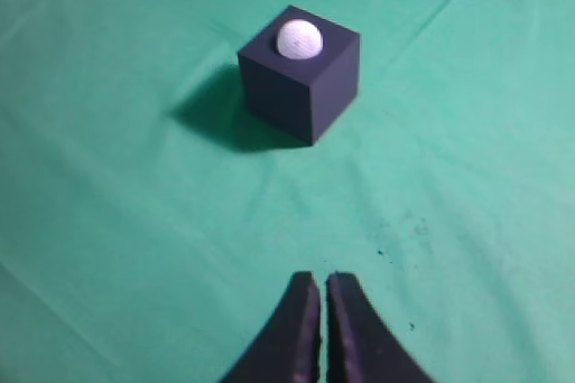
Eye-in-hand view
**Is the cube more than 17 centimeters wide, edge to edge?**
nope

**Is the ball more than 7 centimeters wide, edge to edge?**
nope

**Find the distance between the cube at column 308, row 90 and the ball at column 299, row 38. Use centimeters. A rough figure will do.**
5 centimeters

